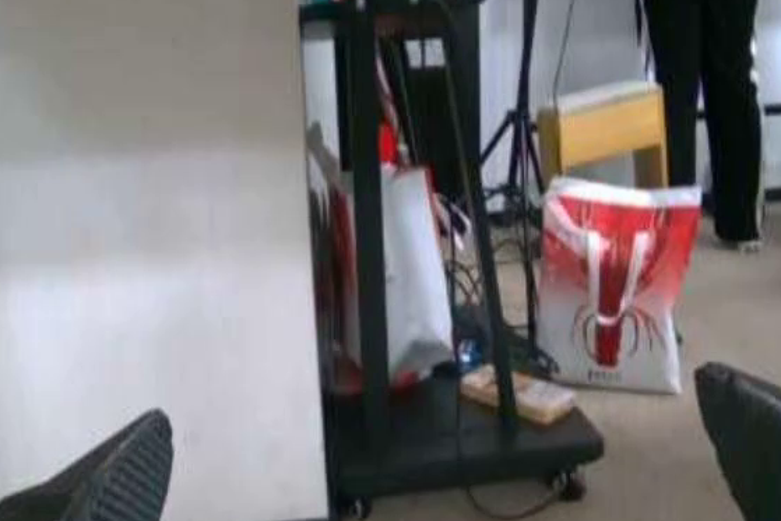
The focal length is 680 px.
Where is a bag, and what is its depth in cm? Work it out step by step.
Location: (618, 243)
Edges: (541, 280), (679, 290)
Size in pixels = sqrt((679 - 541)**2 + (290 - 280)**2) = 138 px
True size ~ 25.7 cm
Distance = focal length * true size / size in pixels = 680 * 25.7 / 138 = 126.6 cm
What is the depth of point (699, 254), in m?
2.267
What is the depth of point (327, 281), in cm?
113.8
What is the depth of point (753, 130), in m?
2.192
